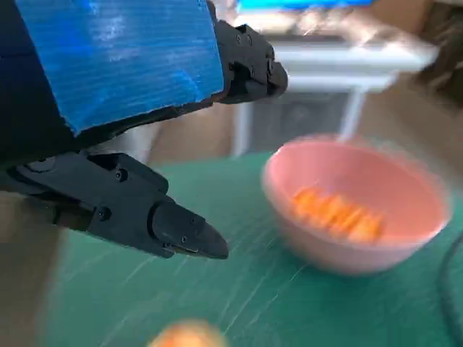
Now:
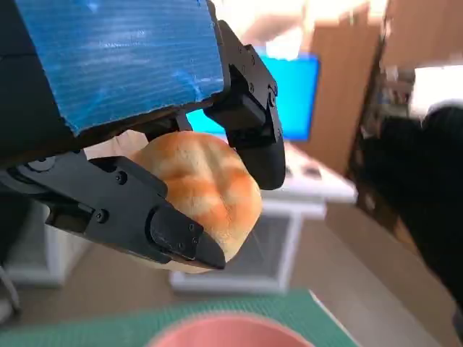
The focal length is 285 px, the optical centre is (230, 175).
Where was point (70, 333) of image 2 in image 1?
[185, 173]
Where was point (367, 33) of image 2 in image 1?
out of view
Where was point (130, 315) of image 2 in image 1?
[224, 163]
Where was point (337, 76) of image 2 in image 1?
out of view
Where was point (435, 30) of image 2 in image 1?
out of view
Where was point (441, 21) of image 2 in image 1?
out of view
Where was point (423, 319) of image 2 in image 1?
out of view
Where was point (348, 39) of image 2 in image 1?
out of view
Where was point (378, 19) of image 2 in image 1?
out of view
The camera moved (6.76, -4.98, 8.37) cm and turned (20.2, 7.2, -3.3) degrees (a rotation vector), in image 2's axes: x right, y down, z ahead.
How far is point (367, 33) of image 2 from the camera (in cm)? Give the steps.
In image 1: out of view, so can't triangulate
Depth by eye ≈ 308.5 cm
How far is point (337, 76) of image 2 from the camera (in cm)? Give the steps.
In image 1: out of view, so can't triangulate
Depth by eye ≈ 336.8 cm
